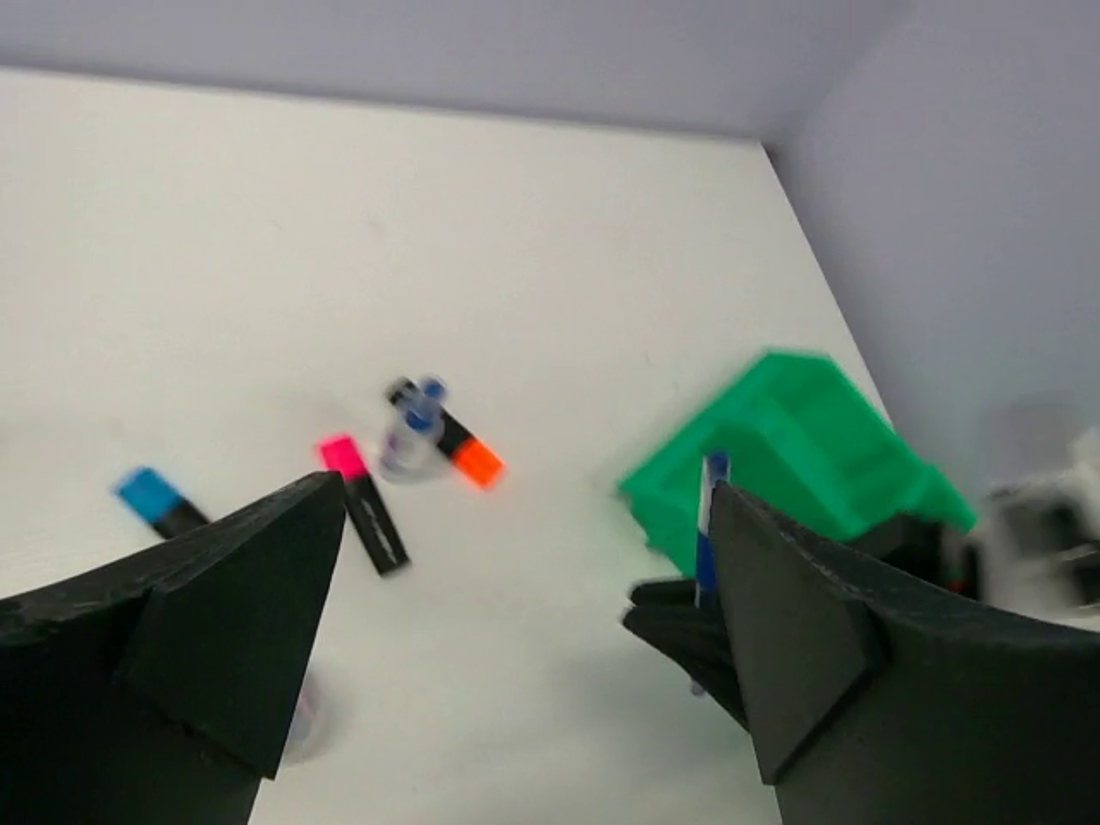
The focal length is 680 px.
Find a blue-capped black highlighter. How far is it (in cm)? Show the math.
Pixel: (160, 502)
Edges: (147, 522), (176, 489)
Span in the image = sqrt((176 - 147)^2 + (522 - 489)^2) = 44 px
True span ≈ 2.6 cm
Depth = focal length * true span / span in the image = 680 * 2.6 / 44 = 40.2 cm
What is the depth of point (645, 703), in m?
0.507
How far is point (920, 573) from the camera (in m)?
0.230
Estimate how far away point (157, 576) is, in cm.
8.7
